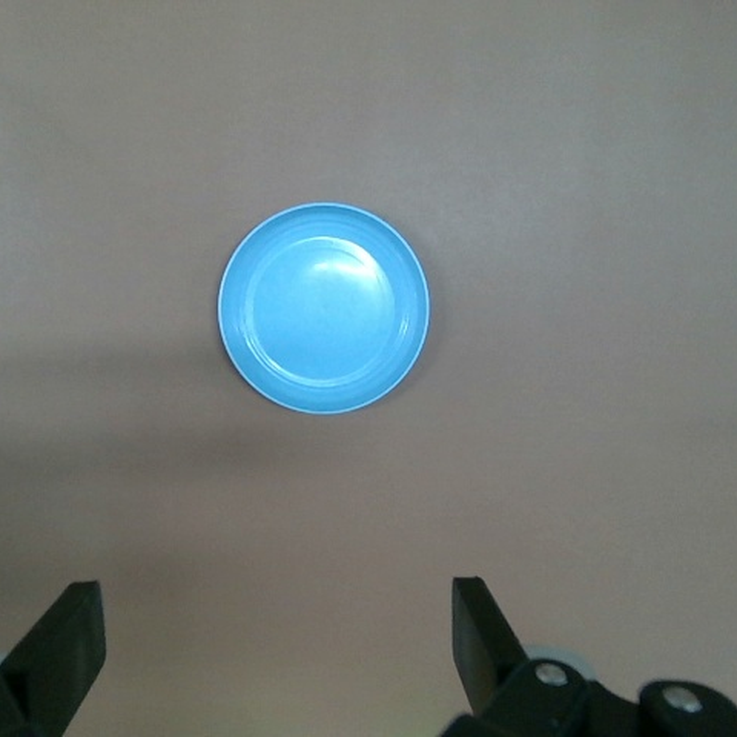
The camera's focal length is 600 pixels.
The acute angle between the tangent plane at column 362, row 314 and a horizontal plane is 0°.
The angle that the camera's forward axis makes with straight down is 10°.
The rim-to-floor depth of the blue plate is 1.8 centimetres.
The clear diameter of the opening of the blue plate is 18.5 centimetres.
